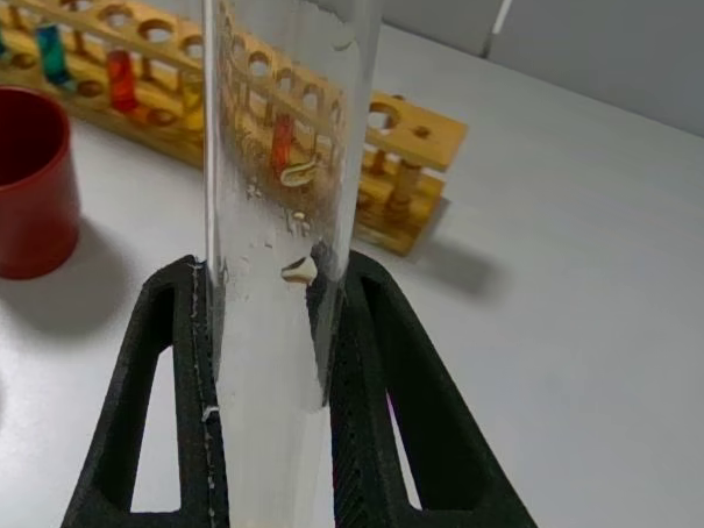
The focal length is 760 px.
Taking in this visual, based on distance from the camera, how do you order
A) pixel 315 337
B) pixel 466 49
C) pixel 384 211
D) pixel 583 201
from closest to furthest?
1. pixel 315 337
2. pixel 384 211
3. pixel 583 201
4. pixel 466 49

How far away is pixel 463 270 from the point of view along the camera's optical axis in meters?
0.497

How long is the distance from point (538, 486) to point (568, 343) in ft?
0.317

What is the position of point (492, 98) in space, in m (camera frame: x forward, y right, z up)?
(0.601, 0.100, 0.122)

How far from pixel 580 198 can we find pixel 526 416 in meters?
0.178

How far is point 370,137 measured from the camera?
1.416ft

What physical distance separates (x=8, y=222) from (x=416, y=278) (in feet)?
0.805

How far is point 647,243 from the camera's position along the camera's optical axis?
1.757 ft

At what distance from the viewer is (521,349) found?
1.536 ft

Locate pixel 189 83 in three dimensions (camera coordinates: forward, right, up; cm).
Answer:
(51.9, -11.3, 12.5)

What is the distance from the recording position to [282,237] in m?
0.147

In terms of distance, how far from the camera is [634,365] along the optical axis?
1.556ft

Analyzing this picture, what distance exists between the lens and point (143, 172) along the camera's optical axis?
1.646 ft

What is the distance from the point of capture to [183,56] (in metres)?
0.447

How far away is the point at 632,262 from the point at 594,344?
74mm

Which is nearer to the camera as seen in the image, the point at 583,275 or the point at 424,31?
the point at 583,275

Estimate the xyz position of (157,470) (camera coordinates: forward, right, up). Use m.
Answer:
(0.380, -0.101, -0.108)

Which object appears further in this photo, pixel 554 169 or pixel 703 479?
pixel 554 169

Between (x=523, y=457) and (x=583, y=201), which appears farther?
(x=583, y=201)

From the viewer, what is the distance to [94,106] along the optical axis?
20.18 inches

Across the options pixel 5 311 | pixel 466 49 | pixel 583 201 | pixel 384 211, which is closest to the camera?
pixel 5 311

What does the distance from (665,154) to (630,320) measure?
0.157m

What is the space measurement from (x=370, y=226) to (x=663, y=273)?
18.8 cm
